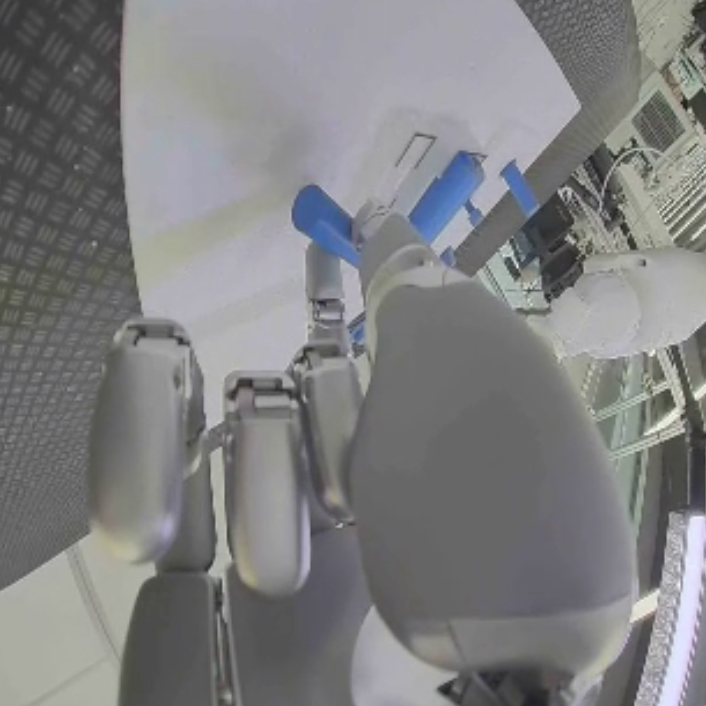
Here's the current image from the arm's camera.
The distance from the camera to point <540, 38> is 12.3 cm.
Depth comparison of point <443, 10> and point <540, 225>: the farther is point <540, 225>.
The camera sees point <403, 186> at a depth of 17.5 cm.
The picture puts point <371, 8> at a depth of 7.7 cm.
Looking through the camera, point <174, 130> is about 7.7 cm away.
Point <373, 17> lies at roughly 8.0 cm from the camera.
